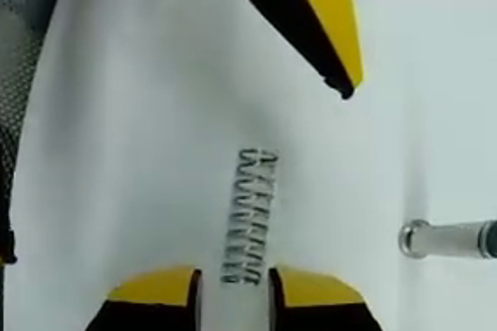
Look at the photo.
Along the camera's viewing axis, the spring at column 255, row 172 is 145 millimetres out.
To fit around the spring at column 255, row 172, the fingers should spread 16 millimetres.
